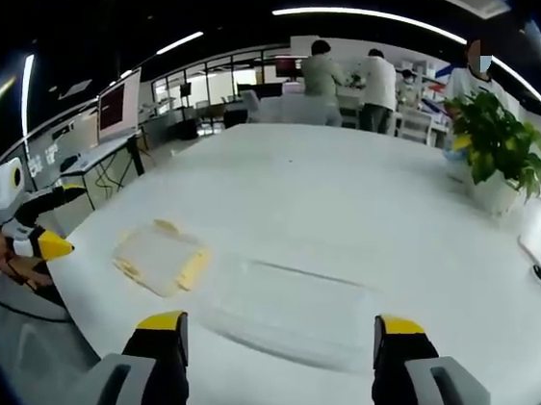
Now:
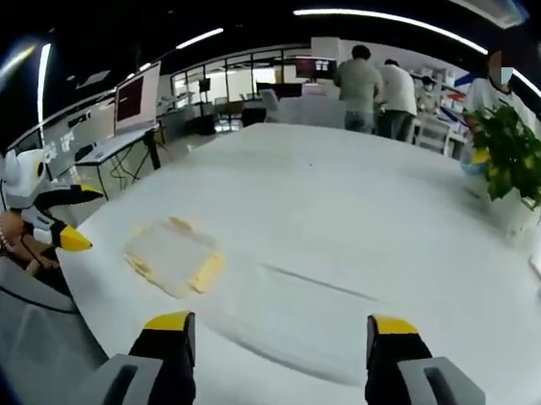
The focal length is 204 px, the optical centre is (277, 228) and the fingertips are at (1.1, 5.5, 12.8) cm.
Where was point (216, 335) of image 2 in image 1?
[206, 331]
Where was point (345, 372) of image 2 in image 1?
[340, 360]
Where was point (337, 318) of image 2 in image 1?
[325, 307]
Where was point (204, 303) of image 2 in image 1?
[191, 300]
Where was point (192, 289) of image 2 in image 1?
[179, 287]
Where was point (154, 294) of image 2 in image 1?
[143, 295]
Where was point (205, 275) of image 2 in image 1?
[191, 272]
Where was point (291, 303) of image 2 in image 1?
[279, 295]
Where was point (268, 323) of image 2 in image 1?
[257, 316]
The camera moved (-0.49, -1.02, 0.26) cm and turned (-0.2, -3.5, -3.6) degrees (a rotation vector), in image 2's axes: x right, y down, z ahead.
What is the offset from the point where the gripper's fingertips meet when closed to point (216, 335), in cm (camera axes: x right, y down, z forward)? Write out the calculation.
Same point in image 1: (206, 331)
Lens distortion: too large to triangulate
Depth by eye ≈ 19.3 cm
Right of the camera ≈ -6.7 cm
Down from the camera ≈ 11.7 cm
Offset = (right, down, depth) − fingertips = (-6.7, 11.7, 19.3) − (1.1, 5.5, 12.8) = (-7.8, 6.2, 6.5) cm
Is that point where the fingertips would close? no
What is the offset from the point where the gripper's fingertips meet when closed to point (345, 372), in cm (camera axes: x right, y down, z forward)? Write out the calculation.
Same point in image 1: (340, 360)
Lens distortion: too large to triangulate
Depth by eye ≈ 15.5 cm
Right of the camera ≈ 6.6 cm
Down from the camera ≈ 14.2 cm
Offset = (right, down, depth) − fingertips = (6.6, 14.2, 15.5) − (1.1, 5.5, 12.8) = (5.5, 8.7, 2.7) cm
Is that point where the fingertips would close? no
